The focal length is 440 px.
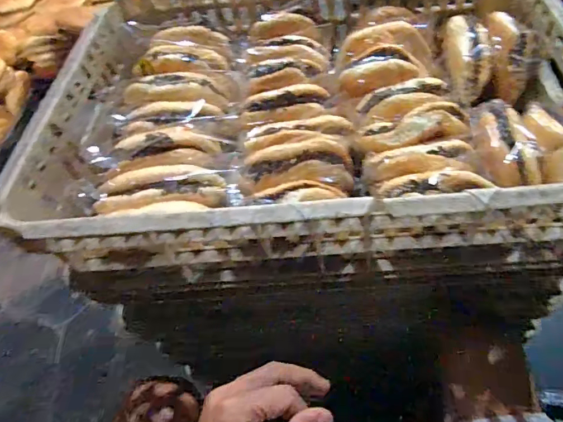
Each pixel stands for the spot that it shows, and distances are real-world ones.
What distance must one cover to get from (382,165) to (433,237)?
0.314 ft

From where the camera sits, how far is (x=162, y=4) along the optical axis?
633 millimetres

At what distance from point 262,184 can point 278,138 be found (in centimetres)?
6.1

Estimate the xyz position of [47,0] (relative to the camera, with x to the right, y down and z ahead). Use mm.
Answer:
(-880, -807, 1673)

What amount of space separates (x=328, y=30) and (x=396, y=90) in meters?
0.15

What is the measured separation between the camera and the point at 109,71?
629 millimetres

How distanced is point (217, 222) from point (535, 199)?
26.7 cm

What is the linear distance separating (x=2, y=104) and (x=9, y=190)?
1.26 meters

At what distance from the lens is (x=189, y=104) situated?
55.9 centimetres

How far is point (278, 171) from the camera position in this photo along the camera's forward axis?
48.3cm

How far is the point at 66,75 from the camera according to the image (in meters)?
0.55

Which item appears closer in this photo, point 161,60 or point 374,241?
point 374,241

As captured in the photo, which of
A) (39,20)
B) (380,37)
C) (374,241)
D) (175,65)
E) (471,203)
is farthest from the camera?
(39,20)

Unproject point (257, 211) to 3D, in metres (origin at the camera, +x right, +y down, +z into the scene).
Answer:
(-0.019, -0.002, 0.383)

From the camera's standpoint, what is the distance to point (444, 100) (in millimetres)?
491

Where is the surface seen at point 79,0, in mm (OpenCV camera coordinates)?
(-769, -813, 1673)

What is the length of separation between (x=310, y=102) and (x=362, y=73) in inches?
3.04

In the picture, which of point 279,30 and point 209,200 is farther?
point 279,30

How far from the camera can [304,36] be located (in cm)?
59.7

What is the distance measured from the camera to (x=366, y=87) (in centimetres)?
54.3

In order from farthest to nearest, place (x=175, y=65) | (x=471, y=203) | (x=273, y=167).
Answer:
(x=175, y=65) → (x=273, y=167) → (x=471, y=203)

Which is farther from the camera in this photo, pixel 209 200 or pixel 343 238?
pixel 209 200

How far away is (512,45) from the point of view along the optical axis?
0.51 metres
